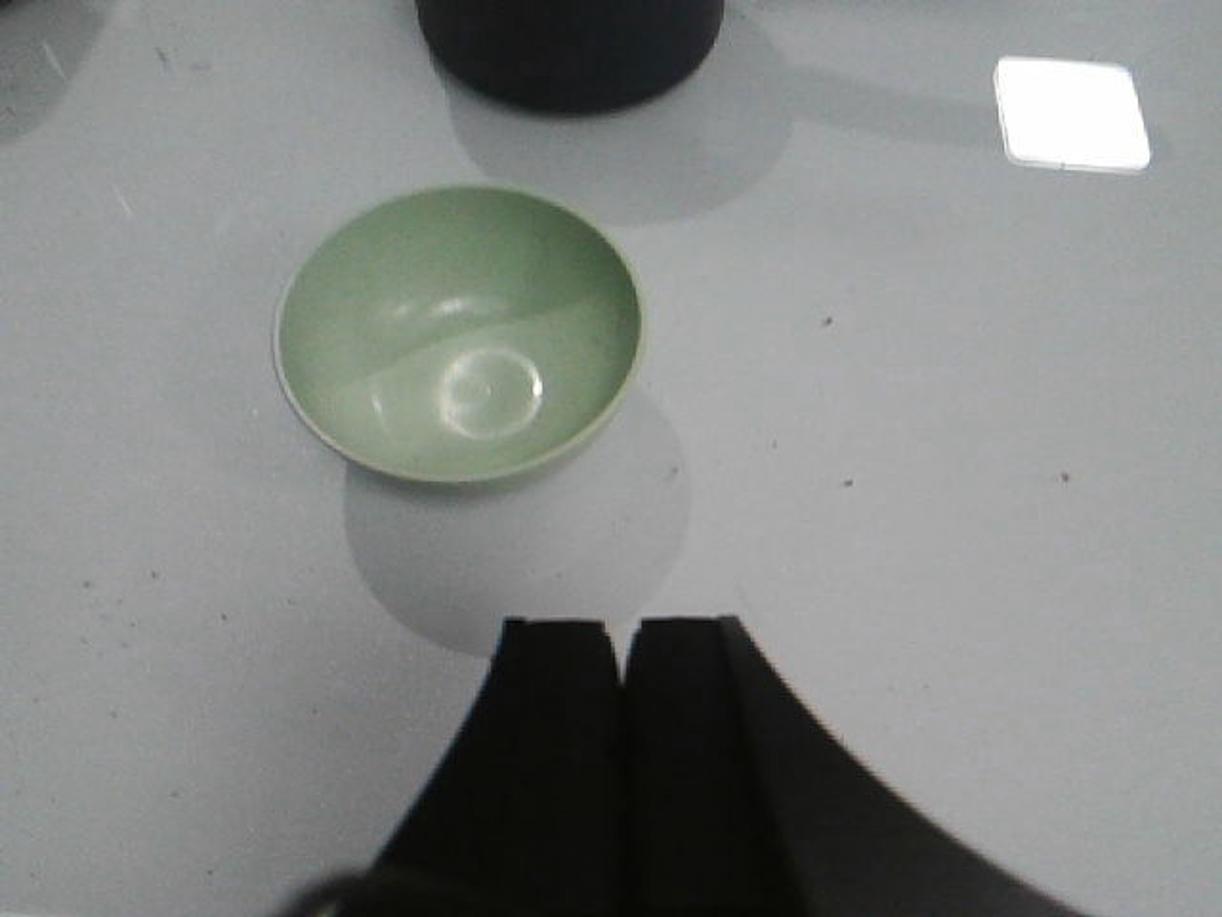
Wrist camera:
Prompt: how wide the green bowl is (millimeters)?
Response: 135

Prompt: Report the depth value at the green bowl. Give it in millimeters.
Response: 413

